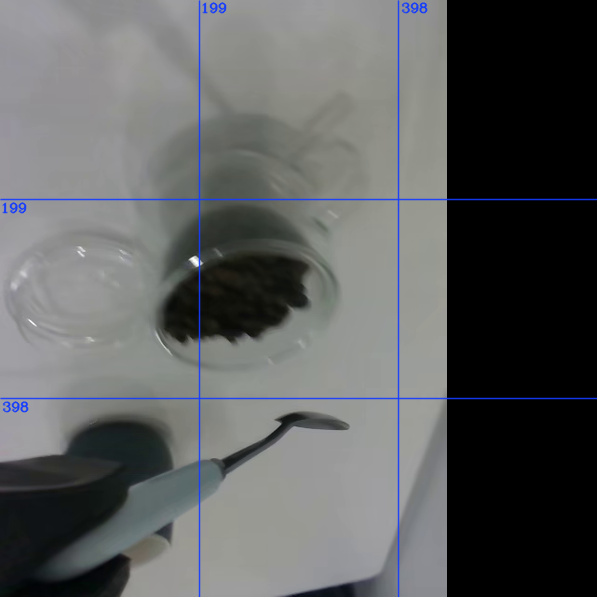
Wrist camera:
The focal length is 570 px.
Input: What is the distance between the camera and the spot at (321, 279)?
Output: about 257 mm
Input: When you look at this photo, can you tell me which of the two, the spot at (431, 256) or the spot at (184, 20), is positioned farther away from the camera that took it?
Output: the spot at (431, 256)
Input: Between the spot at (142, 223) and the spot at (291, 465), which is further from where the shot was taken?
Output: the spot at (291, 465)
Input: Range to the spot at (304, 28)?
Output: about 248 mm
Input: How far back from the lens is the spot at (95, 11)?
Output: about 230 mm
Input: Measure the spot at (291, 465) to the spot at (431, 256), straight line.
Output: about 282 mm
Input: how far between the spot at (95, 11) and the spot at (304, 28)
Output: about 88 mm
